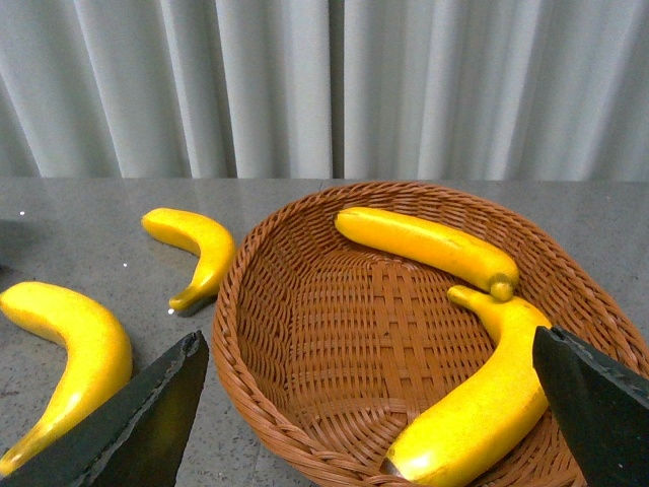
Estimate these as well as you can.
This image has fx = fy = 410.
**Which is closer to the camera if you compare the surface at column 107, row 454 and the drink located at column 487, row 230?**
No drink in view, so I can't say.

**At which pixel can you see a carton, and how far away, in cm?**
This image doesn't seem to have a carton in it.

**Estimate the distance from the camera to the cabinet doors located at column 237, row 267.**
No cabinet doors in view, so I can't say.

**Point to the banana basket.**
column 255, row 336

